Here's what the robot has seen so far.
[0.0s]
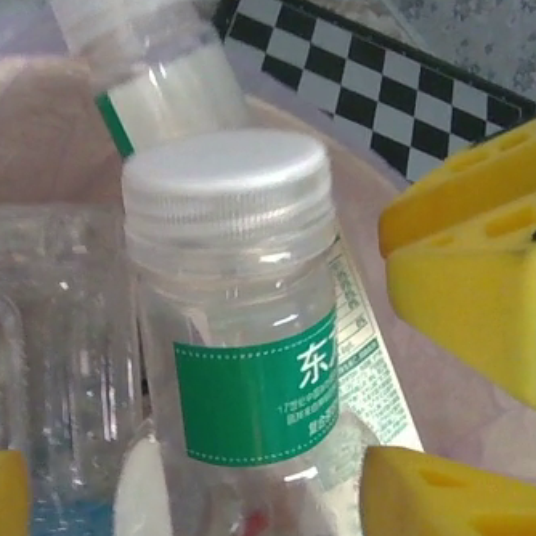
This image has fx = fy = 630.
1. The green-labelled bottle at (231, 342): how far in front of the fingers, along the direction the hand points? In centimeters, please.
Roughly 2.9 centimetres.
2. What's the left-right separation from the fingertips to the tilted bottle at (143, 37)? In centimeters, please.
Left: 1.3 centimetres.
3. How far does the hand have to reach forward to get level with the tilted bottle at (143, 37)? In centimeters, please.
Roughly 10.9 centimetres.
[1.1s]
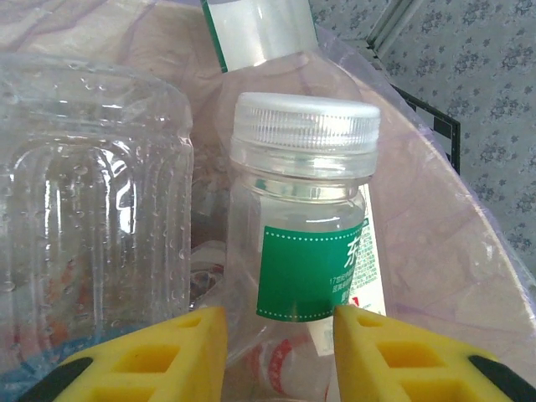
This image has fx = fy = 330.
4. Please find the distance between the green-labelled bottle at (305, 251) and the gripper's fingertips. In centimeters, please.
Roughly 2.3 centimetres.
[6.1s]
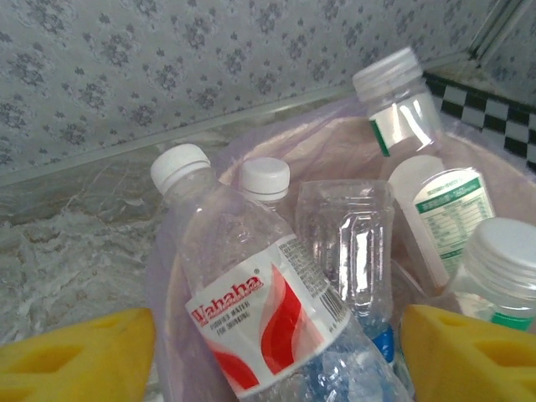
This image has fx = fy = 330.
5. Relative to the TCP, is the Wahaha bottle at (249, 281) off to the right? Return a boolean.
False
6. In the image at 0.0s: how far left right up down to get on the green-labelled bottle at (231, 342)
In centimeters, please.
Right: 0.7 centimetres, then up: 0.6 centimetres.
